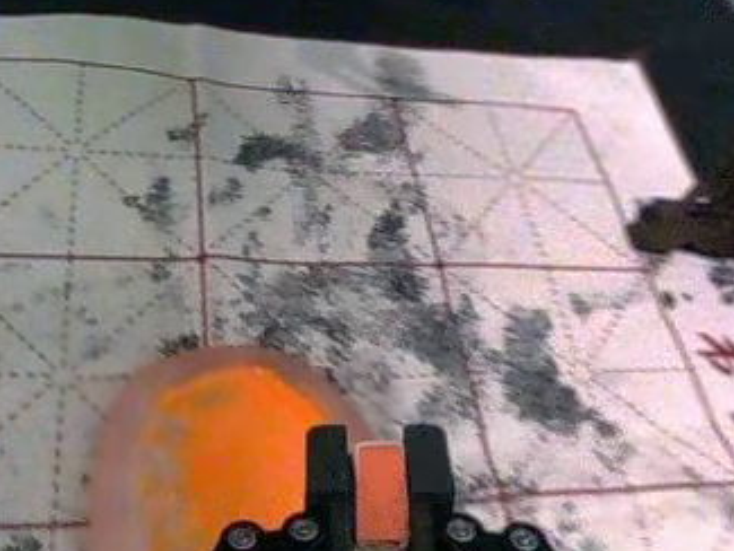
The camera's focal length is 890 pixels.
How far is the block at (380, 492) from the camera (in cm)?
14.5
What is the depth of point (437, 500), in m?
0.152
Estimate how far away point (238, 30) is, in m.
0.440
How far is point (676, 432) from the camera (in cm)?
34.0
